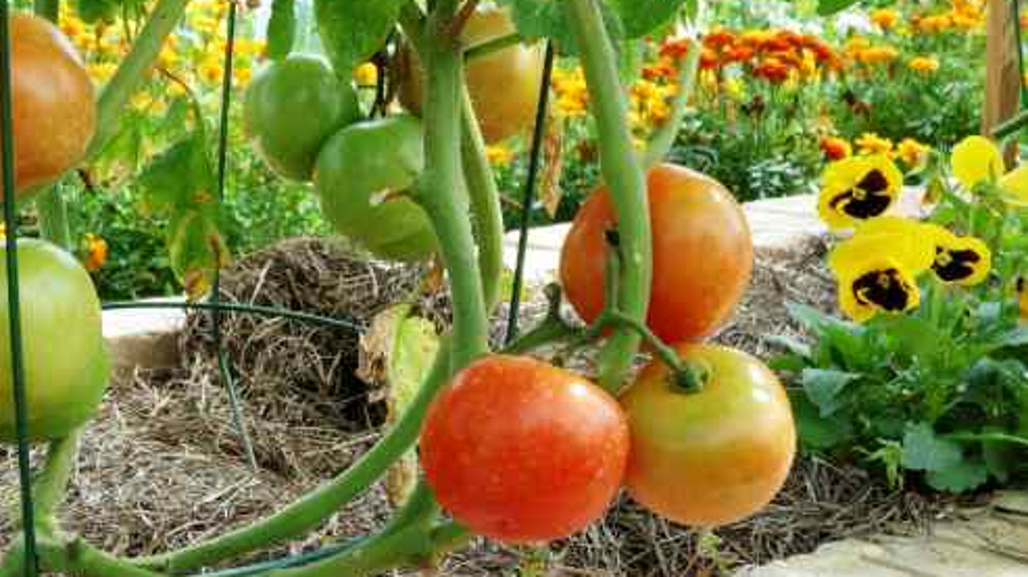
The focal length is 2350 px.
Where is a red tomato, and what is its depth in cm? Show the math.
Position in the image: (524, 448)
Opposite edges: (424, 432), (624, 467)
Span in pixels = sqrt((624 - 424)^2 + (467 - 432)^2) = 203 px
Physical span ≈ 7.0 cm
Distance = focal length * physical span / span in pixels = 2350 * 7.0 / 203 = 81.0 cm
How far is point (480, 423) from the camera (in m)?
0.813
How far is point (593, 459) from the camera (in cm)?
81.1
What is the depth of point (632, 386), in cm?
85.6
